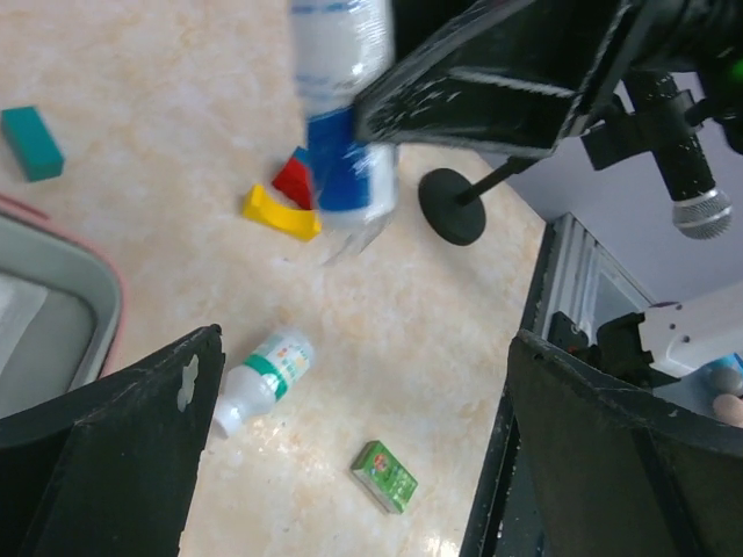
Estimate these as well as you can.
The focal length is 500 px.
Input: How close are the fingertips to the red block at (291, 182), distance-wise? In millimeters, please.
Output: Around 384 millimetres, I'd say.
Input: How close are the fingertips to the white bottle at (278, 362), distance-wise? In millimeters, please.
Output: Around 267 millimetres, I'd say.
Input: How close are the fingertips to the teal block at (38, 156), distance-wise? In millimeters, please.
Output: Around 351 millimetres, I'd say.
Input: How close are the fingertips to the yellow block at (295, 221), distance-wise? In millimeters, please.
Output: Around 372 millimetres, I'd say.
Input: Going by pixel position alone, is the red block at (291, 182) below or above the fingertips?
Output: The red block at (291, 182) appears above the fingertips in the photo.
